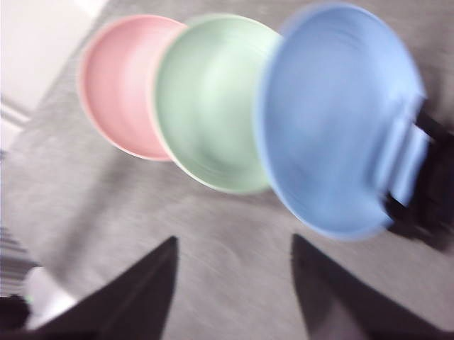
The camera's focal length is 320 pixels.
**Question:** To narrow the gripper's gap from the blue plate near (341, 95), is a move to the left or to the right needed?
**Answer:** right

**Question:** Is the blue plate near (341, 95) supposed to come closer to the camera or go farther from the camera to get to the pink plate near (120, 60)?
**Answer:** farther

**Question:** Horizontal direction for moving the blue plate near (341, 95) to the green plate near (211, 67)? (left/right)
**Answer:** left

**Question:** If the robot picked up the green plate near (211, 67), would it need to carry it left or right to reach the pink plate near (120, 60)?
**Answer:** left

